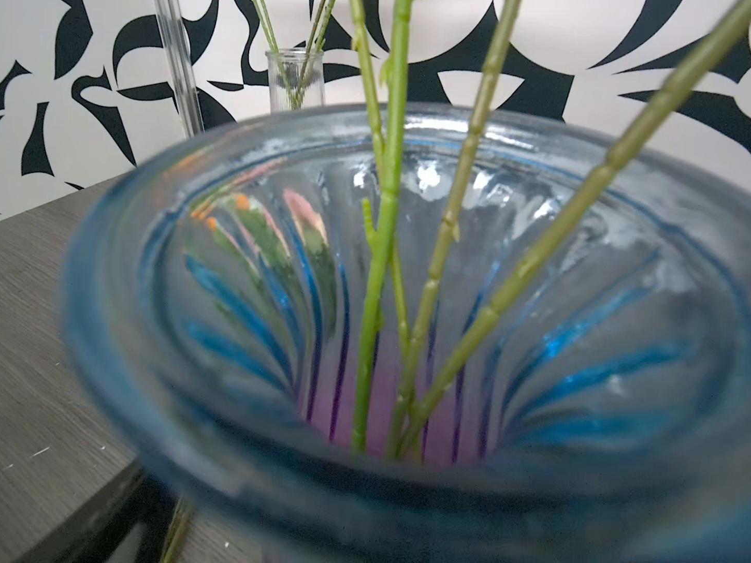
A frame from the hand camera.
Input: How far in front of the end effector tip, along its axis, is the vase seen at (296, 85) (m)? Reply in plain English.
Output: For the fingertips to be even with the vase seen at (296, 85), the arm must advance 0.396m.
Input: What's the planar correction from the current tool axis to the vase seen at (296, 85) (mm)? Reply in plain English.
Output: In the end effector's frame, pointing the fingers straight at the vase seen at (296, 85) calls for a shift of 59mm to the left and 72mm up.
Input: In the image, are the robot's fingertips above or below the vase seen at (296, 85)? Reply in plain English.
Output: The robot's fingertips appear below the vase seen at (296, 85) in the image.
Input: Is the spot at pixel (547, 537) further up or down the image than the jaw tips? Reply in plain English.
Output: In the image, the spot at pixel (547, 537) appears further down.
